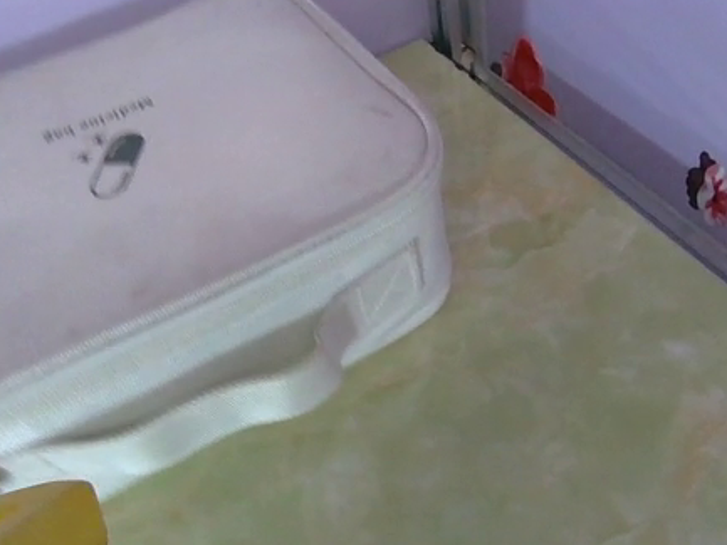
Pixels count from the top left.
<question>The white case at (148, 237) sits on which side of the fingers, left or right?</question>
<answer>left</answer>
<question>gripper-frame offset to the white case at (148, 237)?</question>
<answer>10.6 centimetres to the left, 3.2 centimetres down and 16.6 centimetres forward</answer>
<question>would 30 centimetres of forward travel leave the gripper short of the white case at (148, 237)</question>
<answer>no</answer>
